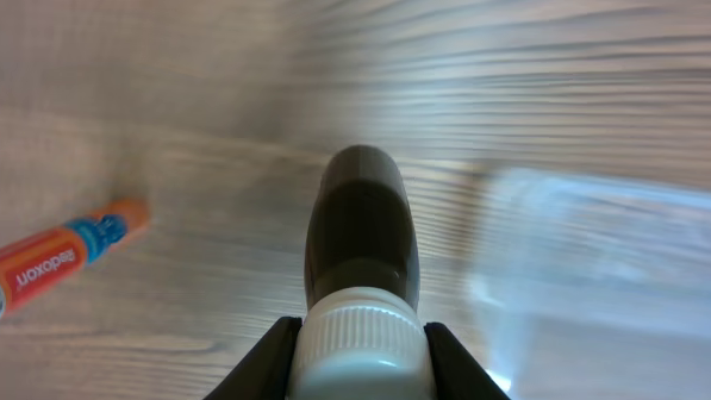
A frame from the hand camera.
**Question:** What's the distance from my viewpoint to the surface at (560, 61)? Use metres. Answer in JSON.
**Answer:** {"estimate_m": 0.247}

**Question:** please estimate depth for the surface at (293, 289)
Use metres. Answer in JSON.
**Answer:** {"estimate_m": 0.288}

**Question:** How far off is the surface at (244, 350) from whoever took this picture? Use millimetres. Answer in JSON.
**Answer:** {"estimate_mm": 301}

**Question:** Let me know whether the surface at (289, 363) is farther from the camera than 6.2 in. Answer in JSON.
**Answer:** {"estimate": false}

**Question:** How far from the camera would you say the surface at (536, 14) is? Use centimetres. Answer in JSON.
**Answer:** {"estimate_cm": 24.0}

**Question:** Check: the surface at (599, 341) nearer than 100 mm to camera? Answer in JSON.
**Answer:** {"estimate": false}

